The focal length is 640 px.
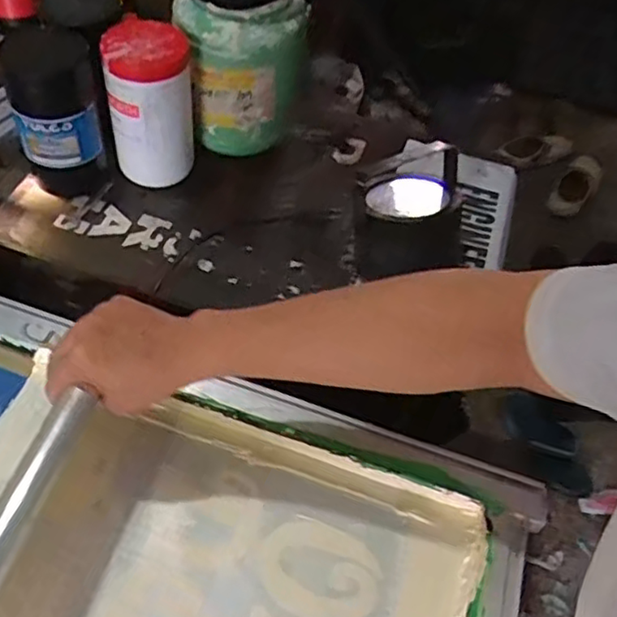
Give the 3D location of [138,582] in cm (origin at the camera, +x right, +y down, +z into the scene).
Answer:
(-13.9, 22.5, 52.0)

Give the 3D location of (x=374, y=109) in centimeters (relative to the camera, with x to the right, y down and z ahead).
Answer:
(23.4, -70.7, 230.5)

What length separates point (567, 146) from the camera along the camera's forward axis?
2.401 meters

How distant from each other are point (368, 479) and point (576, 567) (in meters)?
1.168

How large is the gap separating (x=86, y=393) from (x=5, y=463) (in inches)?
5.73

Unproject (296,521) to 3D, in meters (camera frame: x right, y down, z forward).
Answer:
(-0.010, 0.188, 0.563)

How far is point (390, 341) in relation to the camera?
442 millimetres

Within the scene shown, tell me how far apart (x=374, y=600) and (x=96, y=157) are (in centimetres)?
56.2

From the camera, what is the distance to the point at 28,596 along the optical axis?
50.2cm

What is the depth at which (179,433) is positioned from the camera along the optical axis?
0.599 metres

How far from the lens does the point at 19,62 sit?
0.643 m

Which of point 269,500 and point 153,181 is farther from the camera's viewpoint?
point 153,181

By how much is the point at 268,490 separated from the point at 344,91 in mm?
1757

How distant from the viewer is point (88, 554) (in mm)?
529

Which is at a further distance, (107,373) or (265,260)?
(265,260)

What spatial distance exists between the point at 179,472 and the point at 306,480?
11.5 cm

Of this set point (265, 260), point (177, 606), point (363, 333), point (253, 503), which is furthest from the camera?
point (265, 260)

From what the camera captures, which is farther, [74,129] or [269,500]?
[74,129]

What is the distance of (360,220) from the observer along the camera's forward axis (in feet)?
2.167

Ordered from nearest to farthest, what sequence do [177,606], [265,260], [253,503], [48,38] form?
[177,606] → [253,503] → [48,38] → [265,260]

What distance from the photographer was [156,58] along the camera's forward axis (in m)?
0.685

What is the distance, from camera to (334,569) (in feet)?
1.773

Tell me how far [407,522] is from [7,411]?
0.384 metres
